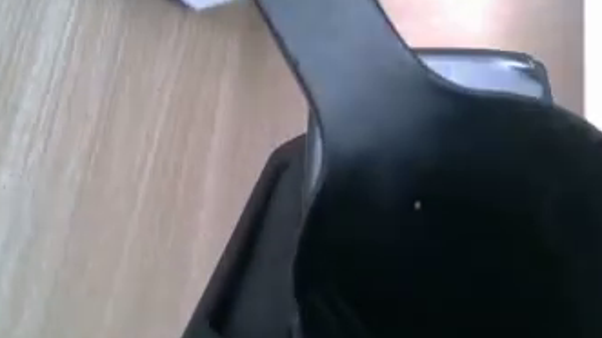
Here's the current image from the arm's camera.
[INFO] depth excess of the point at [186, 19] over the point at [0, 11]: 11 cm
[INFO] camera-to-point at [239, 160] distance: 45 cm
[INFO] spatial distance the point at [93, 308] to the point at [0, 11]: 16 cm
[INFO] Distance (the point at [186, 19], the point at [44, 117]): 13 cm
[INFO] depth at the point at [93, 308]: 34 cm
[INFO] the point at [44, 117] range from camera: 32 cm
